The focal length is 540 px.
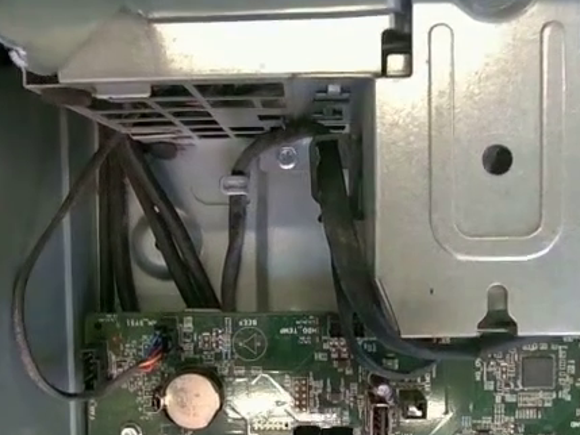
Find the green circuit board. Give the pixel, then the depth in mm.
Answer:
(506, 411), 189 mm

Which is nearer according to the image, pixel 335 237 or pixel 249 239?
pixel 335 237

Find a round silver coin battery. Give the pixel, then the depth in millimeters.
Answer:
(191,400), 185 millimeters

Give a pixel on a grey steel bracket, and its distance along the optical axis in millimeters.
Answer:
[492,139], 107 millimeters

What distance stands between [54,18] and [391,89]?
64 millimetres

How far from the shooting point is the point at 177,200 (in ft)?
0.68

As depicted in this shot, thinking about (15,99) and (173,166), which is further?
(173,166)

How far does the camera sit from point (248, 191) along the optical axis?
0.663ft

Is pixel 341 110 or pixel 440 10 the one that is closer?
pixel 440 10

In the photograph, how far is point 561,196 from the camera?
0.11 m

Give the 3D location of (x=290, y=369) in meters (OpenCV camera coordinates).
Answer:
(0.000, 0.055, 0.190)

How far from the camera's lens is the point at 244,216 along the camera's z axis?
0.20 metres

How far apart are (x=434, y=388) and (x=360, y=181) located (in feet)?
0.34

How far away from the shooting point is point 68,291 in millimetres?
185

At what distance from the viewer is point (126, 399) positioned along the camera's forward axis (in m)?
0.19

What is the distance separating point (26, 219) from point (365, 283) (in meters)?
0.10

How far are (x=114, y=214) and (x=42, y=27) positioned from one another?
0.484ft

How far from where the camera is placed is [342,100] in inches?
5.23

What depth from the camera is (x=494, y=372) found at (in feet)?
0.62

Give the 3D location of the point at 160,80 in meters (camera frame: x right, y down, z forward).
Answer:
(-0.027, -0.029, 0.113)
